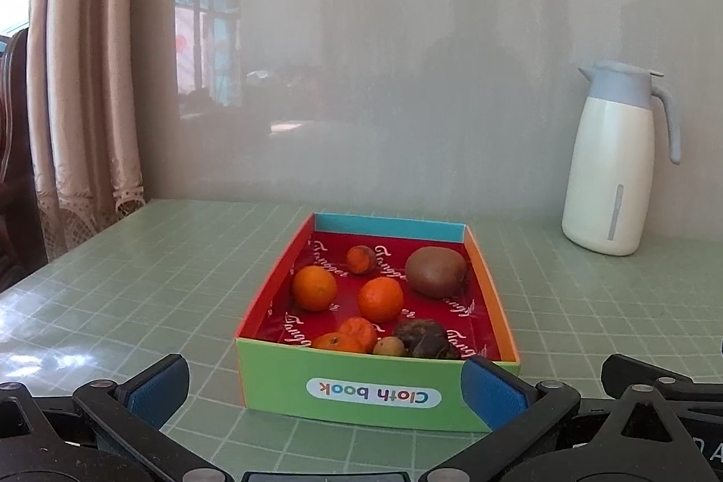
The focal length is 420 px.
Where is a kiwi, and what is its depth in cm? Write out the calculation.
Pixel: (436, 271)
Endpoints: (432, 298), (440, 247)
Span in the image = √((440 - 432)² + (298 - 247)²) = 52 px
True span ≈ 4.8 cm
Depth = focal length · true span / span in the image = 420 · 4.8 / 52 = 38.8 cm
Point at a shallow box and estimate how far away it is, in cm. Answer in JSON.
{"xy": [285, 377], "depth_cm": 23.2}
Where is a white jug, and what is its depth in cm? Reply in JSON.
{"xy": [612, 160], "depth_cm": 43.7}
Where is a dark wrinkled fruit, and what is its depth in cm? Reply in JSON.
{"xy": [424, 337], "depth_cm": 26.5}
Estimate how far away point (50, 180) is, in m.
0.603
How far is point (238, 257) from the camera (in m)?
0.471
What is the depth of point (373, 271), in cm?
43.4
